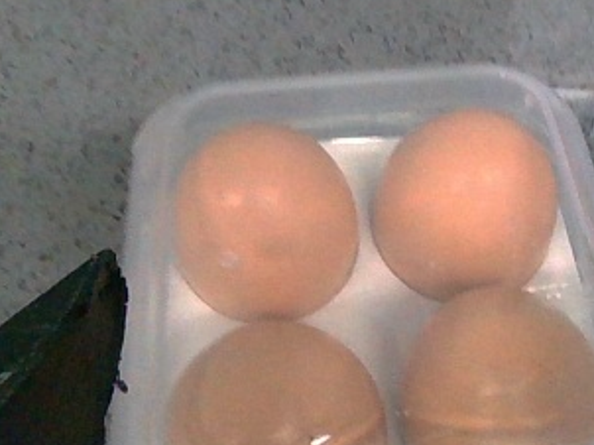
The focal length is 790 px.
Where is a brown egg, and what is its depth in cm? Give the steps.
Pixel: (264, 201)
Edges: (266, 125), (266, 316)
Apparent size = 316 - 125 = 191 px
Actual size: about 3.8 cm
Depth = focal length * actual size / apparent size = 790 * 3.8 / 191 = 15.7 cm
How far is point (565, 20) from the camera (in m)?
0.28
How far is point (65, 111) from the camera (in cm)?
23.8
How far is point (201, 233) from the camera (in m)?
0.15
